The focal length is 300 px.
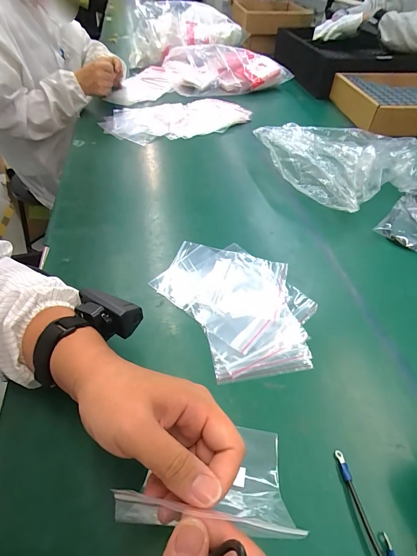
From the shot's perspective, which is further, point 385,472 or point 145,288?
point 145,288

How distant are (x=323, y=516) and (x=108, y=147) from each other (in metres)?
0.81

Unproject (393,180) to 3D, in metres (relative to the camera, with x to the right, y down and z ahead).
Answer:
(0.380, -0.200, 0.615)

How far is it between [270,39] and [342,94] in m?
0.57

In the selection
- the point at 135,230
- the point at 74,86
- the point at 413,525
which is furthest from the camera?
the point at 74,86

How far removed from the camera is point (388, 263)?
49.5cm

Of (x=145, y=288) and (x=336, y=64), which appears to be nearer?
(x=145, y=288)

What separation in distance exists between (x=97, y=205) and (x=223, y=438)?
0.49m

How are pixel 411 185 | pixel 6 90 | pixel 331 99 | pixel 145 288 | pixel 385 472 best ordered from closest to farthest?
1. pixel 385 472
2. pixel 145 288
3. pixel 411 185
4. pixel 6 90
5. pixel 331 99

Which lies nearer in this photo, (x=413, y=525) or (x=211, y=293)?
(x=413, y=525)

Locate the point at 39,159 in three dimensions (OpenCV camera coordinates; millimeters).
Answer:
(-522, -364, 921)

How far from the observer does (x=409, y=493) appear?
28.1 centimetres

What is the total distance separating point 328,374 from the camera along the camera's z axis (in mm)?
358

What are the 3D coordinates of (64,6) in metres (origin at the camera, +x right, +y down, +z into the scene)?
(-0.485, -0.917, 1.008)

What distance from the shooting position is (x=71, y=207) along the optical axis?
1.800 feet

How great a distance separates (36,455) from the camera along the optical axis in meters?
0.28

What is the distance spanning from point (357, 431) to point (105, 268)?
391 mm

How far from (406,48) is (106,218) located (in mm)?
1045

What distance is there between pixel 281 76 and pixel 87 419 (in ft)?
3.90

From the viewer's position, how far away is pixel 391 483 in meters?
0.29

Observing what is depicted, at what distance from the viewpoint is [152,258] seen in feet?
1.59

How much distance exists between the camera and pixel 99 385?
0.736 feet

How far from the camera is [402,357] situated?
14.96 inches
